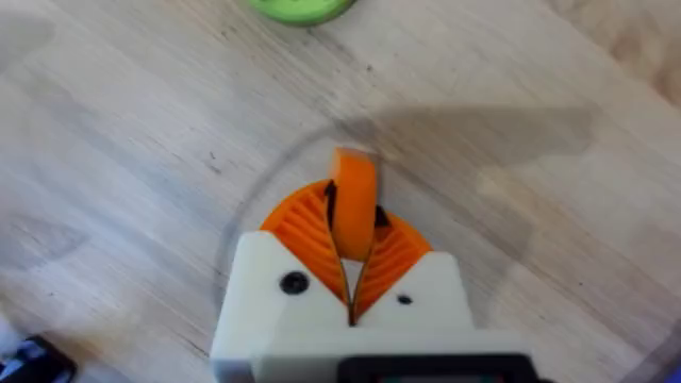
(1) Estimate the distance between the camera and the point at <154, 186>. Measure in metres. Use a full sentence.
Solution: Relative to the camera, the point at <154, 186> sits at a depth of 0.280 metres.
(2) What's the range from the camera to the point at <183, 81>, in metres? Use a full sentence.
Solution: The z-distance from the camera to the point at <183, 81> is 0.265 metres.
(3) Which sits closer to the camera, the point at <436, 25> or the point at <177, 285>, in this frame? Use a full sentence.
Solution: Of the point at <436, 25> and the point at <177, 285>, nearest the camera position is the point at <436, 25>.
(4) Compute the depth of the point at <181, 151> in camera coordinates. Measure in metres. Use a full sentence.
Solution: The point at <181, 151> appears at a camera distance of 0.274 metres.
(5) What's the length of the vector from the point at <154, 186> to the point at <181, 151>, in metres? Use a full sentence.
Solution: The actual distance between the point at <154, 186> and the point at <181, 151> is close to 0.033 metres.
